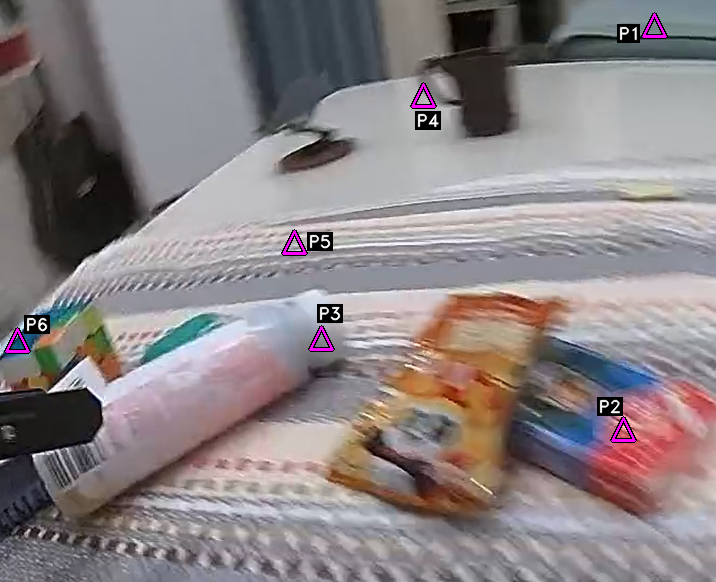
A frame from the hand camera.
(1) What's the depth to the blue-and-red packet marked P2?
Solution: 0.232 metres
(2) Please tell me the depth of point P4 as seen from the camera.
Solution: 1.005 metres
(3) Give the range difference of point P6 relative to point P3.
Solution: 0.063 metres
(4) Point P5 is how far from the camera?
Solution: 0.528 metres
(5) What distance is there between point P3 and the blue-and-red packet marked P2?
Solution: 0.160 metres
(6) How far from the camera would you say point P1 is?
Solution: 1.105 metres
